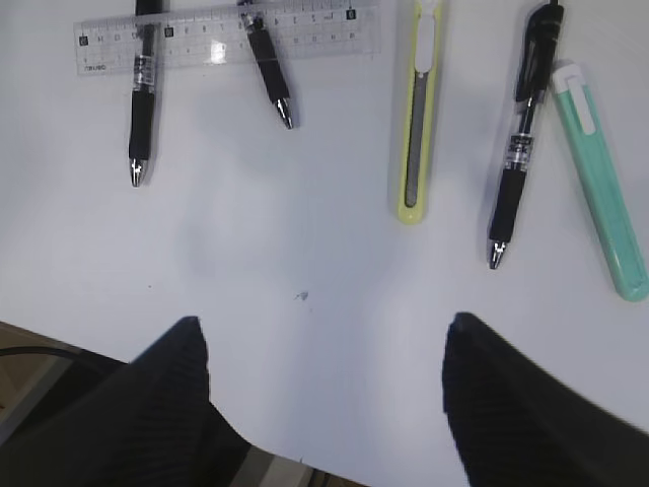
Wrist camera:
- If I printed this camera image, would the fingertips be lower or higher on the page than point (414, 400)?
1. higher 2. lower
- 1. higher
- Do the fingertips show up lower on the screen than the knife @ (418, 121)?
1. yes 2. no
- 1. yes
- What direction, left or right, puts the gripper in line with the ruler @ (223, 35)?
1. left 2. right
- 1. left
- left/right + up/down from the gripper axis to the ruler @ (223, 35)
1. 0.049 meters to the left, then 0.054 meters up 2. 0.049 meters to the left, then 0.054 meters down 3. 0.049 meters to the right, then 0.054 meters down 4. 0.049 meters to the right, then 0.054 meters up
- 1. 0.049 meters to the left, then 0.054 meters up
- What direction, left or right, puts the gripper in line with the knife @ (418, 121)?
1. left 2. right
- 2. right
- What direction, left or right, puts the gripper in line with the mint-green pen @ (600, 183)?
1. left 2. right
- 2. right
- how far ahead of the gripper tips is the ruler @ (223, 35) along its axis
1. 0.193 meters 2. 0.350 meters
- 1. 0.193 meters
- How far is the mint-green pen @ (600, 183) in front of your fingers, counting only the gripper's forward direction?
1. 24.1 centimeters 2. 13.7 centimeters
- 2. 13.7 centimeters
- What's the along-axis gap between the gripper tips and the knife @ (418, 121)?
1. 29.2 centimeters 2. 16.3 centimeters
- 2. 16.3 centimeters
